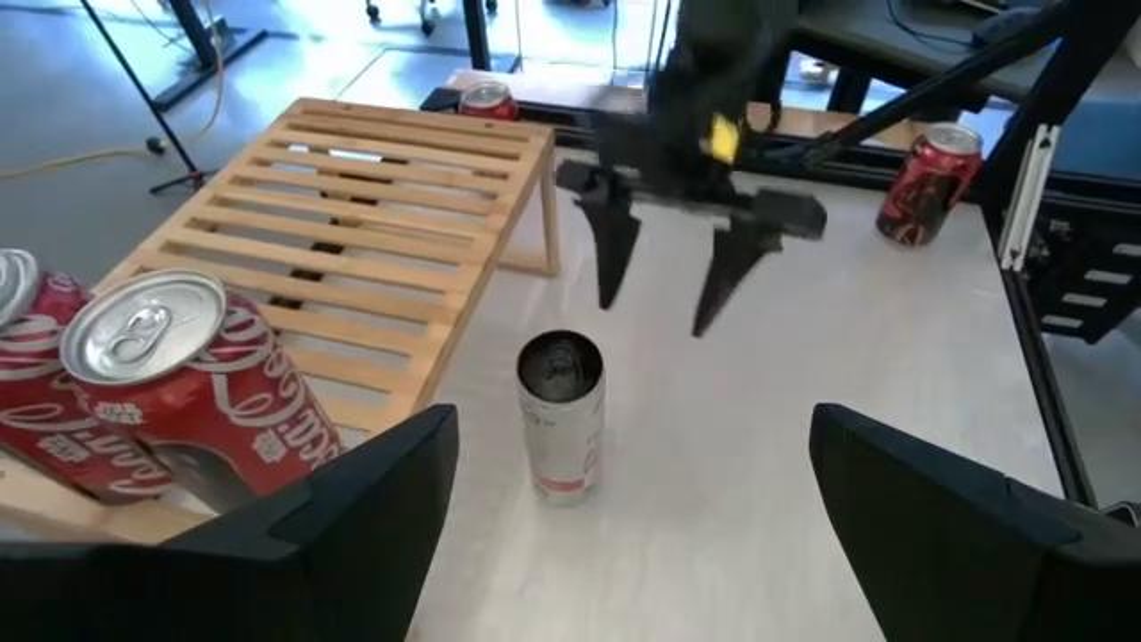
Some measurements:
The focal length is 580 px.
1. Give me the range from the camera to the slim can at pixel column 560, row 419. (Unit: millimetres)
~356 millimetres
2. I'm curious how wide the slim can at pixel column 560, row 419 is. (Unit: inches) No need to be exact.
~2 inches
